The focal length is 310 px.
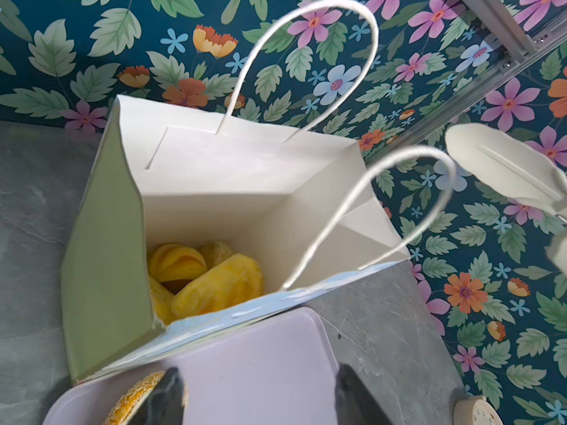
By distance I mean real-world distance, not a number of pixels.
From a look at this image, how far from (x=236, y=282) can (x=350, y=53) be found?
15.71 inches

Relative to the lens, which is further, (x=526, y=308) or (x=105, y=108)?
(x=526, y=308)

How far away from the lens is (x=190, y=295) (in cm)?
28.4

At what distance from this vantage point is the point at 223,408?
0.379 metres

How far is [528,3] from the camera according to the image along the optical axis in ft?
1.805

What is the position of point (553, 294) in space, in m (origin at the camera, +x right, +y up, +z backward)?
(0.529, -0.150, -0.663)

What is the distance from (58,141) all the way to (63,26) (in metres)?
0.139

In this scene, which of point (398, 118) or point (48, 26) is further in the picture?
point (398, 118)

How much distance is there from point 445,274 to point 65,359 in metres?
0.793

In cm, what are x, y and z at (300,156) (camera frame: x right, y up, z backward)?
(1.4, 4.7, -27.8)

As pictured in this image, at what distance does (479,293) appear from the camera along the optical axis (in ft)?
2.478

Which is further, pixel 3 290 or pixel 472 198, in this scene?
pixel 472 198

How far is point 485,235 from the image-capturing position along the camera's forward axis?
740mm

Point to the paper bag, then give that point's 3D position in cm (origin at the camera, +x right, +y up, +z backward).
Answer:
(243, 164), at (-3.4, 3.7, -25.7)

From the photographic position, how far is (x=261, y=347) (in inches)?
17.58

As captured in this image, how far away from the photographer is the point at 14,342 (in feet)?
0.935

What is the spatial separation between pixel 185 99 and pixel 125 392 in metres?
0.363

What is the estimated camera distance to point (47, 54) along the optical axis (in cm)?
32.8
